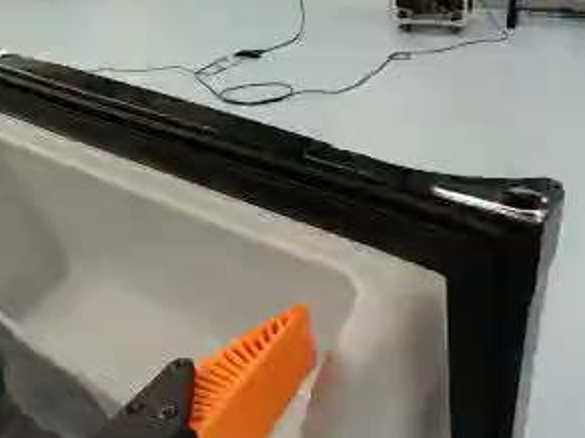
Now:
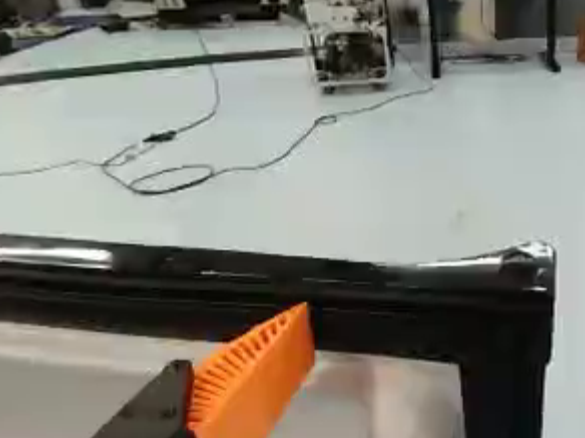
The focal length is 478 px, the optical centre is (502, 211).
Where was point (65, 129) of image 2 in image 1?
[165, 35]
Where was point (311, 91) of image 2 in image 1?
[389, 26]
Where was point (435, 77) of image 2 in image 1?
[510, 26]
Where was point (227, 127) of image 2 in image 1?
[308, 51]
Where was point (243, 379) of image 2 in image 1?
on the gripper
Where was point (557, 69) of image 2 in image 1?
out of view
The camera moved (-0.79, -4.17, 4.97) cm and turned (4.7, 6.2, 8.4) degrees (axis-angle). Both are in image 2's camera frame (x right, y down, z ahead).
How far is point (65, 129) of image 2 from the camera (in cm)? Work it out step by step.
Match in image 1: (165, 35)
Lens distortion: too large to triangulate
Depth ~ 259.1 cm
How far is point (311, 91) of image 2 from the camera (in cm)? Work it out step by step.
Match in image 1: (389, 26)
Lens distortion: small
Corrected for the turn = (389, 26) rotated by (-4.7, -6.2, -8.4) degrees = (313, 86)
Disparity in y = 86 - 91 = -5 px, too small to triangulate
Depth ~ 312.0 cm
